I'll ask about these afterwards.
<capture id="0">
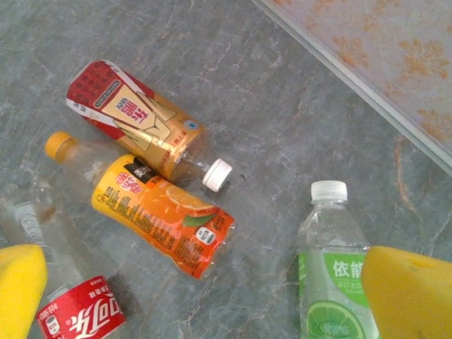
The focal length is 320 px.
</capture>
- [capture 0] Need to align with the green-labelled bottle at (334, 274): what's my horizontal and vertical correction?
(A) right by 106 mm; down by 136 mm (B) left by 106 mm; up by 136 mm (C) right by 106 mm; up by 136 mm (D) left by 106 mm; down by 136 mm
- (A) right by 106 mm; down by 136 mm
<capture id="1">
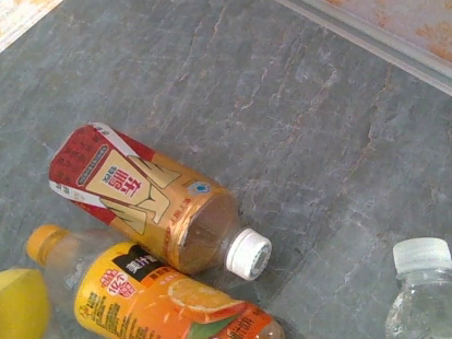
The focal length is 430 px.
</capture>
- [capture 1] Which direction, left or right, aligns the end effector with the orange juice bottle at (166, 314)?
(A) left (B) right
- (A) left
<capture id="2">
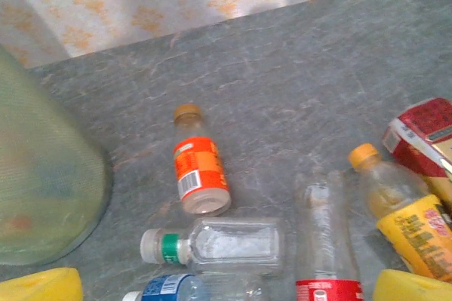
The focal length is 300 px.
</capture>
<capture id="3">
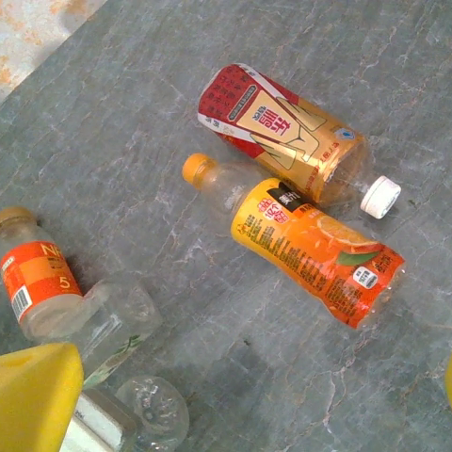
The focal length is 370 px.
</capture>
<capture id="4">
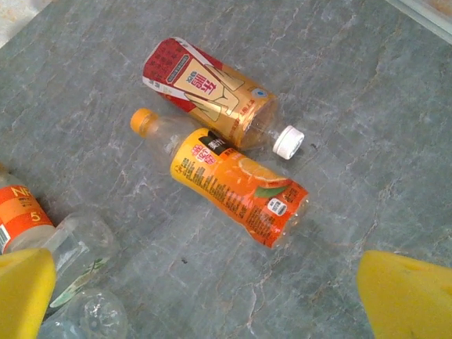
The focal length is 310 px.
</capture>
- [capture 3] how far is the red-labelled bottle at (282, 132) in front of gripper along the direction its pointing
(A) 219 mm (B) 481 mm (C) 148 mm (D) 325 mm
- (A) 219 mm
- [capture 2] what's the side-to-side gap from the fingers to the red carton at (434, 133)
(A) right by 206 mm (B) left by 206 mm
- (A) right by 206 mm
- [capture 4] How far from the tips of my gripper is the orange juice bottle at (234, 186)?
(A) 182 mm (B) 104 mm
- (A) 182 mm
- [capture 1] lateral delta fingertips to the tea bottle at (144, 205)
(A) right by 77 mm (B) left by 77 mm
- (B) left by 77 mm
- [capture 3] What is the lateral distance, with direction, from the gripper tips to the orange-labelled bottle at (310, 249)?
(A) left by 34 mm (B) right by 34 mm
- (B) right by 34 mm
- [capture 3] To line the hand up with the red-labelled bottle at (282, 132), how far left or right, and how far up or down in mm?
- right by 15 mm; up by 11 mm
